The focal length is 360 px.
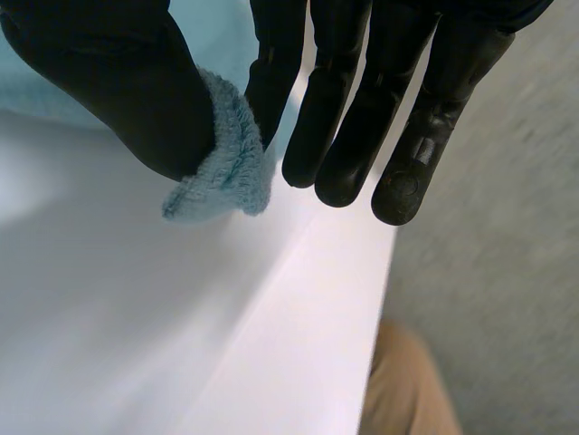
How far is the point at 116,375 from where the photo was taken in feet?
0.543

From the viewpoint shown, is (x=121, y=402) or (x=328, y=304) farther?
(x=328, y=304)

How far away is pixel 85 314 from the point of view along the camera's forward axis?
0.166 metres

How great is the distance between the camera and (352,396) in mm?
305

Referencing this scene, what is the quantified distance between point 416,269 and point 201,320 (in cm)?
50.6

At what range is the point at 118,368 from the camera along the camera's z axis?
16.8 cm

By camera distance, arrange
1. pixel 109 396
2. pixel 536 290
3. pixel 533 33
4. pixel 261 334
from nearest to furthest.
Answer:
1. pixel 109 396
2. pixel 261 334
3. pixel 533 33
4. pixel 536 290

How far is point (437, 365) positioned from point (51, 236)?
760mm

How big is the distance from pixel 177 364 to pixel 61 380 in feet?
0.187

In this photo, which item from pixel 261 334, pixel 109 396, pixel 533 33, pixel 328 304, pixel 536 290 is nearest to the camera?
pixel 109 396

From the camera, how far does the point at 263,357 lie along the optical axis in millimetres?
241

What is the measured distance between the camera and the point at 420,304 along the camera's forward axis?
667mm

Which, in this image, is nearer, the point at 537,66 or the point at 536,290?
the point at 537,66

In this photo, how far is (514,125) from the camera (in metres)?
0.487

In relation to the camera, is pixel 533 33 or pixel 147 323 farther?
pixel 533 33

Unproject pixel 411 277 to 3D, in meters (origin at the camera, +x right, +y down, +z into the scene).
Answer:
(0.226, 0.114, 0.645)

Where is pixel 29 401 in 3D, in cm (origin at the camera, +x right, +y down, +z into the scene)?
(-10.1, 7.3, 13.9)

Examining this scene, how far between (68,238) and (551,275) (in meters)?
0.655

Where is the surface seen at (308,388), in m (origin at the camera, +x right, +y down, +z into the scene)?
(0.017, 0.129, 0.264)

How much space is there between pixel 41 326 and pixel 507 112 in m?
0.558

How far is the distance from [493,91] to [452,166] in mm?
115

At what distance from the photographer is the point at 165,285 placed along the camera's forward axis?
0.205 meters

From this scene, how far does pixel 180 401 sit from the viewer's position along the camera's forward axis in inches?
7.27
